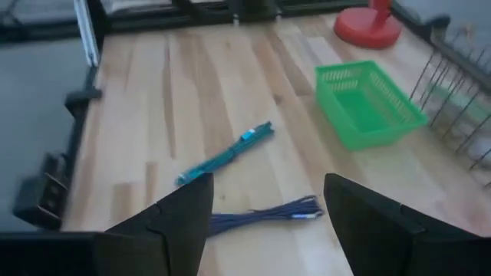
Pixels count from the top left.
The distance separating the green basket at (368, 103) from the fingertips is 40.1 centimeters.
